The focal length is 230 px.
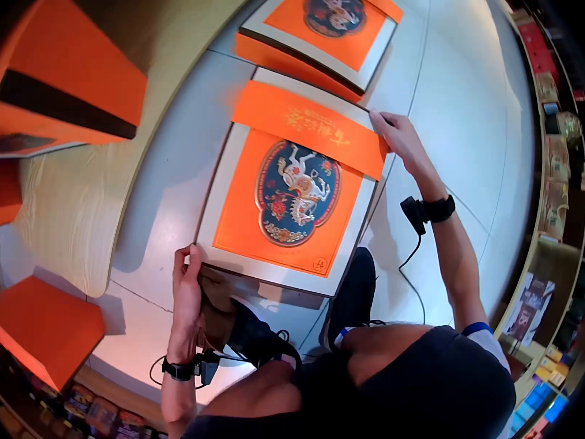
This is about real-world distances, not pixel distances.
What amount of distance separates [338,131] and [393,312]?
546 millimetres

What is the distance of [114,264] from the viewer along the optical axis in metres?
0.42

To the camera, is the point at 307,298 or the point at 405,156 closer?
the point at 405,156

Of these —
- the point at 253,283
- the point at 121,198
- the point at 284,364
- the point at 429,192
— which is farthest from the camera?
the point at 253,283

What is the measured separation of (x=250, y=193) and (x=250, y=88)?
175 mm

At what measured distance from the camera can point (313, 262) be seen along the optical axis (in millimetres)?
383

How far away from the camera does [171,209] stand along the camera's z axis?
0.41 metres

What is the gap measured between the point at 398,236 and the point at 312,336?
13.36 inches

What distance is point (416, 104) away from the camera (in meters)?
0.49

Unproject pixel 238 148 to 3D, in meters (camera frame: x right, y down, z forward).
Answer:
(-0.082, -0.111, 0.329)

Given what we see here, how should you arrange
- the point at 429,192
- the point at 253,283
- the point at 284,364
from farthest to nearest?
the point at 253,283 → the point at 284,364 → the point at 429,192

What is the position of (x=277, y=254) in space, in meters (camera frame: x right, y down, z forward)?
(-0.024, 0.058, 0.368)

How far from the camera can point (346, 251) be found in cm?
39.1

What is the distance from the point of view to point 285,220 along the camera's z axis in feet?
1.18

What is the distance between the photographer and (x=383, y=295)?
56.4 cm

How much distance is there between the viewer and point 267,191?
34.7cm

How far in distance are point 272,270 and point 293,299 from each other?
0.17m

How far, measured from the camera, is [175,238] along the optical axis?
41.8cm

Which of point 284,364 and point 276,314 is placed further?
point 276,314

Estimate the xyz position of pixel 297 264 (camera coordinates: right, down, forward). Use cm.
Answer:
(0.9, 7.7, 37.8)

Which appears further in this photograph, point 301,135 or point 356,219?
point 356,219

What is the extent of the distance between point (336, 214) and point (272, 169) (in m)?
0.13

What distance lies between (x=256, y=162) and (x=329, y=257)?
203mm
